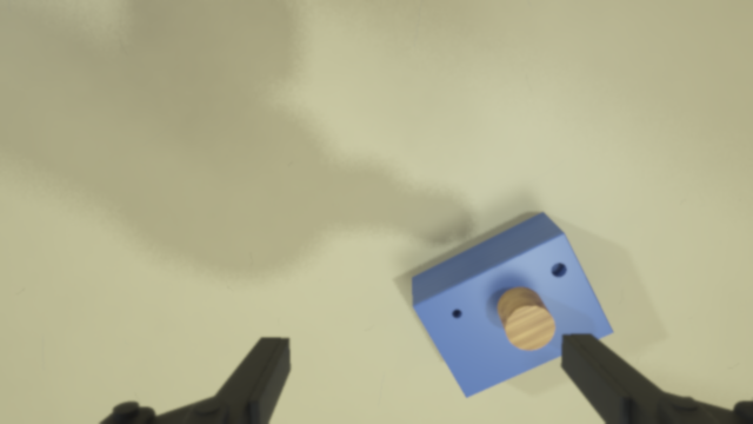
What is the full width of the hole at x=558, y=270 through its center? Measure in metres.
0.006 m
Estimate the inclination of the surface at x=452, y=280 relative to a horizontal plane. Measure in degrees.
89 deg
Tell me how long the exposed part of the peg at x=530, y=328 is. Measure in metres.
0.018 m
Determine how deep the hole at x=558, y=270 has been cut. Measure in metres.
0.006 m
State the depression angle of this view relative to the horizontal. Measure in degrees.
75 deg
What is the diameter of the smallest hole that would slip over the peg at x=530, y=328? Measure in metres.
0.018 m
